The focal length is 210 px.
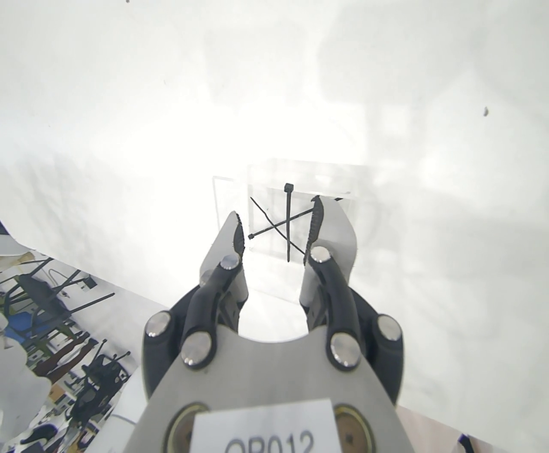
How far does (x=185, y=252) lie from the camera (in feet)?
0.80

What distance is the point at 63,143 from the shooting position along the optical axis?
0.773ft

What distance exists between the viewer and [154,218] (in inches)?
9.34

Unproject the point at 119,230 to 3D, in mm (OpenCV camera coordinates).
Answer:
(-227, 18, 276)

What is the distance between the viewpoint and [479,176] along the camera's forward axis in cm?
11.2

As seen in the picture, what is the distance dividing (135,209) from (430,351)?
0.35m

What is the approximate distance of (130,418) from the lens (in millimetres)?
364

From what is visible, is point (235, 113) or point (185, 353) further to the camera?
point (235, 113)

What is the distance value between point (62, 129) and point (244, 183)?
0.25 meters

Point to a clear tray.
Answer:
[230, 202]

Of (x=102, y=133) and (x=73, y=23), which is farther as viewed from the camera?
(x=102, y=133)

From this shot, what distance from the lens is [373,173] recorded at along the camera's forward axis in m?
0.13

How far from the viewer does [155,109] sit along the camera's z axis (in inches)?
6.67

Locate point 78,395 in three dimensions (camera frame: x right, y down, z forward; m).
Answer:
(-3.121, 2.793, 2.960)

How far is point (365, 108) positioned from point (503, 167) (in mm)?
81

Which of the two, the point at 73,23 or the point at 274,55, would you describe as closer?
the point at 274,55

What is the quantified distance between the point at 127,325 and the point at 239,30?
3.69 m

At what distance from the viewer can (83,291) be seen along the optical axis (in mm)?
2677
